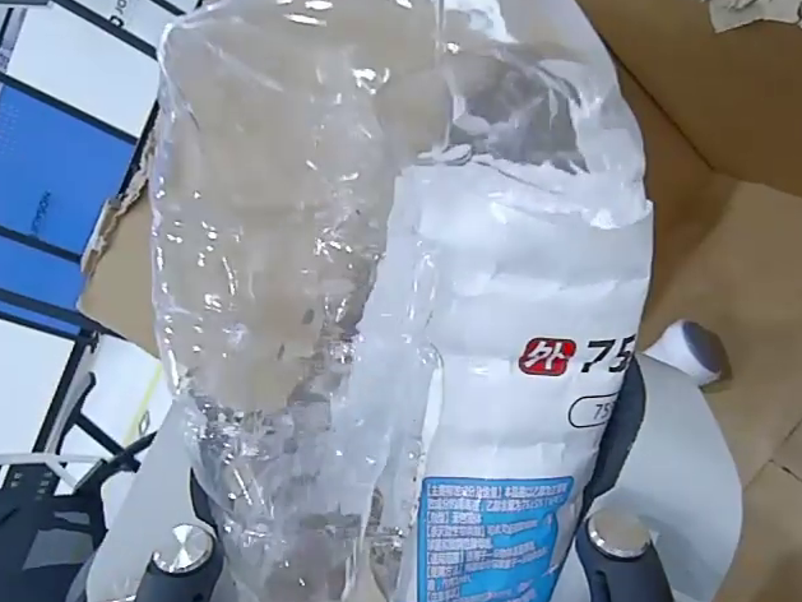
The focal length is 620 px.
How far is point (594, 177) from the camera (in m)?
0.078
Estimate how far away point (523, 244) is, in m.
0.077
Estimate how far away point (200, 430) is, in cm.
9.1
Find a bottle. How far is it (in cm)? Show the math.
Pixel: (404, 214)
Edges: (154, 258), (649, 258)
Apparent span = 649 − 154 = 495 px
Actual span ≈ 6.8 cm
Distance from the camera = focal length × actual span / apparent span = 620 × 6.8 / 495 = 8.5 cm
